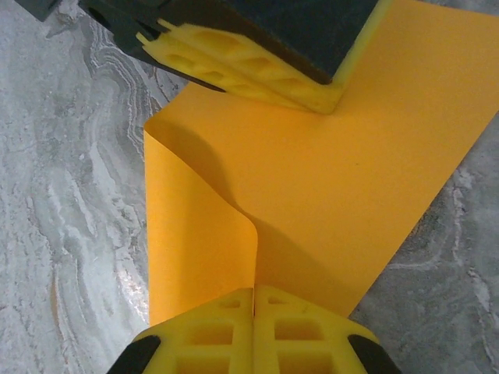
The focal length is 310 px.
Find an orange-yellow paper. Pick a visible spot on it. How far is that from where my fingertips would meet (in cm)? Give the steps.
Where the fingertips would meet: at (253, 302), depth ≈ 9.3 cm
Orange-yellow paper: at (333, 188), depth ≈ 9.9 cm
Ahead = object depth - fingertip depth = 9.9 - 9.3 = 0.6 cm
Right of the fingertips ≈ 2.6 cm
Down from the fingertips ≈ -3.5 cm
Total distance = √(ahead² + right² + down²) = √(0.6² + 2.6² + (-3.5)²) = 4.4 cm
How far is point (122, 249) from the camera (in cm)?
11.5
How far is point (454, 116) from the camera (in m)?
0.10
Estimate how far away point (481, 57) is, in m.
0.10
